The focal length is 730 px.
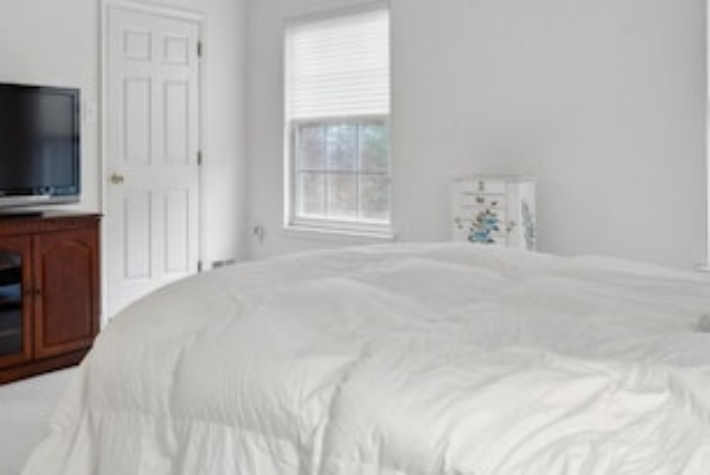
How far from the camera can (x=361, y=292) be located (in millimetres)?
1876

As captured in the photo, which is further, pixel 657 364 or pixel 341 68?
pixel 341 68

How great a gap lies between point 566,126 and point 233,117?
2.36 m

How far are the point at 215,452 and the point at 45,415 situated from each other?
5.91 feet

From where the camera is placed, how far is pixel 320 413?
1.43 m

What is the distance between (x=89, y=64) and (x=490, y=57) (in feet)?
7.83

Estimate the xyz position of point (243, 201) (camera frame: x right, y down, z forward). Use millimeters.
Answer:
(-857, -275, 5488)

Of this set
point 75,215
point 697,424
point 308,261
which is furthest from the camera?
point 75,215

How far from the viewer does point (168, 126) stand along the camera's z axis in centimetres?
477

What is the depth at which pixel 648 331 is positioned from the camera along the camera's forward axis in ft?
5.62

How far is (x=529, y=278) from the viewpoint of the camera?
87.9 inches

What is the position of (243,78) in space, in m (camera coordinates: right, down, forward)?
(-0.85, -1.21, 5.38)

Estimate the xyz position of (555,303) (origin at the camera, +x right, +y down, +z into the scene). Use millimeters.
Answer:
(471, 150, 1958)

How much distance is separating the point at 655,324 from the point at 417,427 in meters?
0.71

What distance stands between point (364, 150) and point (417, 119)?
1.65 ft

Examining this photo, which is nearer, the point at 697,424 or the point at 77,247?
the point at 697,424

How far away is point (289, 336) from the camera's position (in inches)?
62.5

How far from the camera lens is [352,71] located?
491 cm

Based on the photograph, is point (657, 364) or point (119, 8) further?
point (119, 8)

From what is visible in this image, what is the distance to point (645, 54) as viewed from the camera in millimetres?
3858

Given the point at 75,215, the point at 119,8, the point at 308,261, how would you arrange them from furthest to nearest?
the point at 119,8, the point at 75,215, the point at 308,261

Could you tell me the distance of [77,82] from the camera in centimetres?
413

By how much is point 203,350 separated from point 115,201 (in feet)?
10.2
